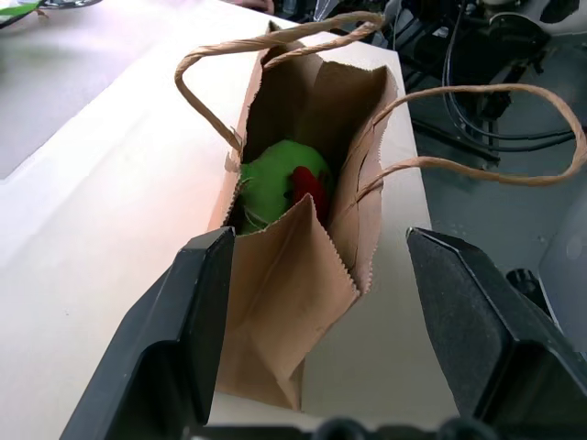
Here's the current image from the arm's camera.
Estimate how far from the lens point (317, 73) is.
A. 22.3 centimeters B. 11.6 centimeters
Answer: A
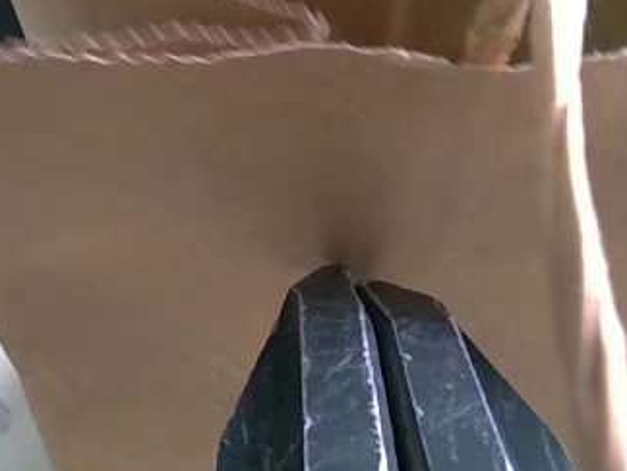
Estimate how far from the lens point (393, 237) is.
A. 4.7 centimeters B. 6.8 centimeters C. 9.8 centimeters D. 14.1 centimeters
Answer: C
